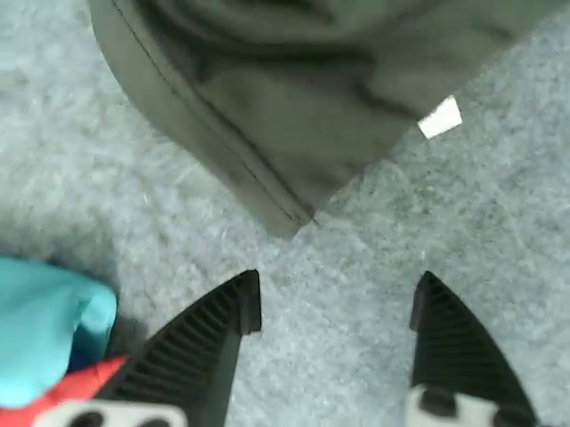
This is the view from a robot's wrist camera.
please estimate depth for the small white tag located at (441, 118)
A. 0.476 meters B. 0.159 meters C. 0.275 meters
B
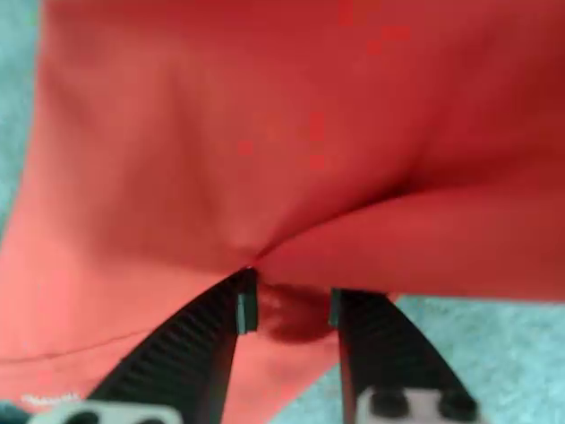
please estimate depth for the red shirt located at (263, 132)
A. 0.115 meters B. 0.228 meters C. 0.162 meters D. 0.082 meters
A
